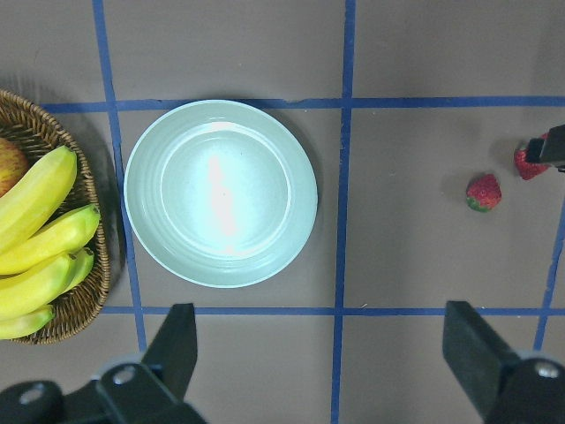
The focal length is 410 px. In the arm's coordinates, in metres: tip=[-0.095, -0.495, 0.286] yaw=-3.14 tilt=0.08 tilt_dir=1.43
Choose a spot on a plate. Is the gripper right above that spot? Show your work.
Plate: pixel (221, 193)
Where the gripper would land: (309, 174)
Offset right in the picture ≈ -0.093 m
Offset up in the picture ≈ -0.023 m
Picture right, in the arm's axes = (cos(yaw), sin(yaw)) = (cos(-3.14), sin(-3.14)) = (-1.000, -0.002)
Picture up, in the arm's axes = (-sin(yaw), cos(yaw)) = (0.002, -1.000)
Move = offset right * picture right + offset up * picture up = -0.093 * (-1.000, -0.002) + (-0.023) * (0.002, -1.000) = (0.093, 0.023) m
Target = tip + move = (-0.095, -0.495) + (0.093, 0.023) = (-0.002, -0.472) m
Length of the move = sqrt(0.093^2 + 0.023^2) = 0.096 m
Lined up (within 0.02 m)? 0.096 >= 0.02, so no
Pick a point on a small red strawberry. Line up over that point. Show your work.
Small red strawberry: pixel (483, 192)
Where the gripper would land: (309, 174)
Offset right in the picture ≈ 0.173 m
Offset up in the picture ≈ -0.019 m
Picture right, in the arm's axes = (cos(yaw), sin(yaw)) = (cos(-3.14), sin(-3.14)) = (-1.000, -0.002)
Picture up, in the arm's axes = (-sin(yaw), cos(yaw)) = (0.002, -1.000)
Move = offset right * picture right + offset up * picture up = 0.173 * (-1.000, -0.002) + (-0.019) * (0.002, -1.000) = (-0.173, 0.019) m
Target = tip + move = (-0.095, -0.495) + (-0.173, 0.019) = (-0.268, -0.476) m
Length of the move = sqrt((-0.173)^2 + 0.019^2) = 0.174 m
Lined up before moving (within 0.02 m)? 0.174 >= 0.02, so no
